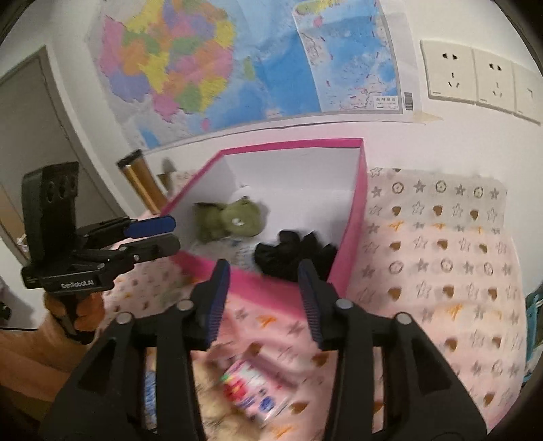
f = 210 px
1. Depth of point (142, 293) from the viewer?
34.4 centimetres
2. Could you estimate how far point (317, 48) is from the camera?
22.9 centimetres
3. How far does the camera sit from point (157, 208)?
57.5 centimetres
